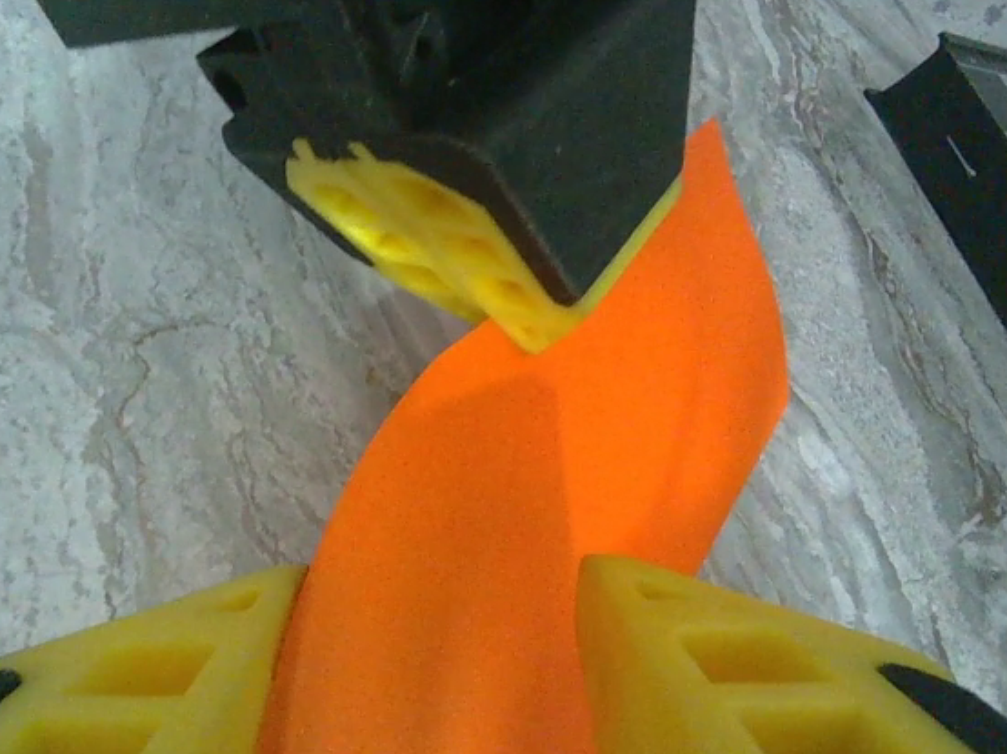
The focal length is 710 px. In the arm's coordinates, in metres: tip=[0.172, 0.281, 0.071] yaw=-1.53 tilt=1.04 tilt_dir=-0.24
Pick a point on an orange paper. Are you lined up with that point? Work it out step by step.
Orange paper: at (517, 466)
Spot straight below the gripper: (359, 631)
Offset right in the image ≈ 0.032 m
Offset up in the image ≈ 0.033 m
Image right, in the arm's axes = (cos(yaw), sin(yaw)) = (cos(-1.53), sin(-1.53)) = (0.041, -0.999)
Image up, in the arm's axes = (-sin(yaw), cos(yaw)) = (0.999, 0.041)
Move = offset right × image right + offset up × image up = 0.032 × (0.041, -0.999) + 0.033 × (0.999, 0.041) = (0.034, -0.031) m
New position = tip + move = (0.172, 0.281) + (0.034, -0.031) = (0.206, 0.250) m
Length of the move = √(0.034² + (-0.031)²) = 0.046 m
Lined up (within 0.02 m)? 0.046 ≥ 0.02, so no
